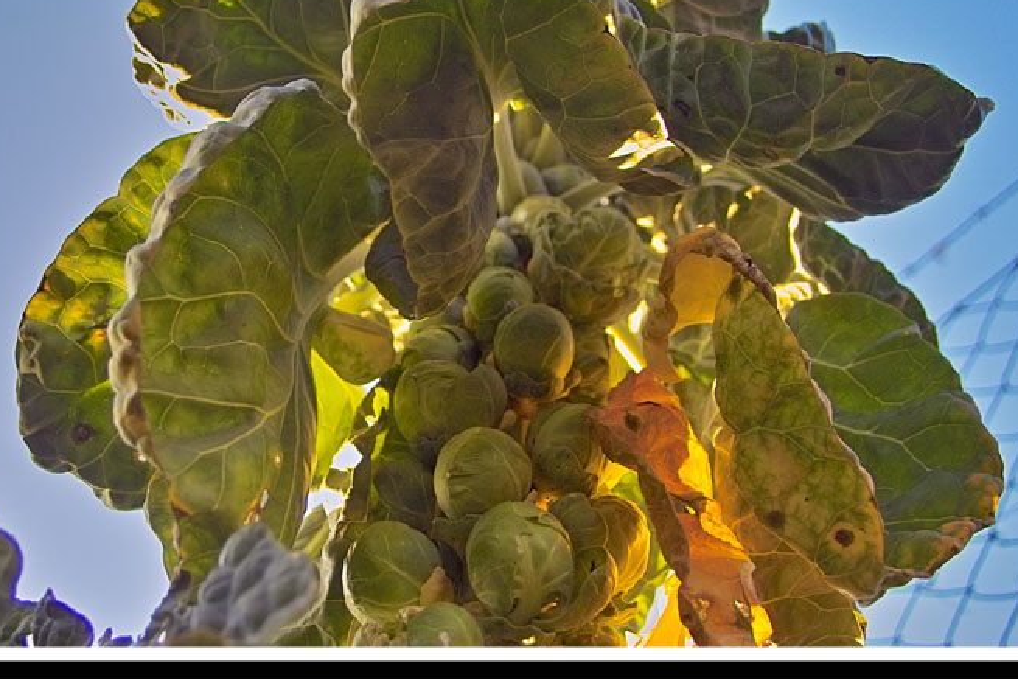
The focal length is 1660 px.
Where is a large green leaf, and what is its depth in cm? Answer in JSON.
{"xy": [240, 309], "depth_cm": 51.6}
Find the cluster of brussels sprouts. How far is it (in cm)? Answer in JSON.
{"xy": [510, 442], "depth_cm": 53.6}
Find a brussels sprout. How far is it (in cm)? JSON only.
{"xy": [519, 563], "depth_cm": 49.6}
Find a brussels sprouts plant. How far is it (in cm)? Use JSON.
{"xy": [467, 286], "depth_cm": 60.7}
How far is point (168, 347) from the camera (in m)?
0.493
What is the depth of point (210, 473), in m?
0.495
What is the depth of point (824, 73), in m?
0.564
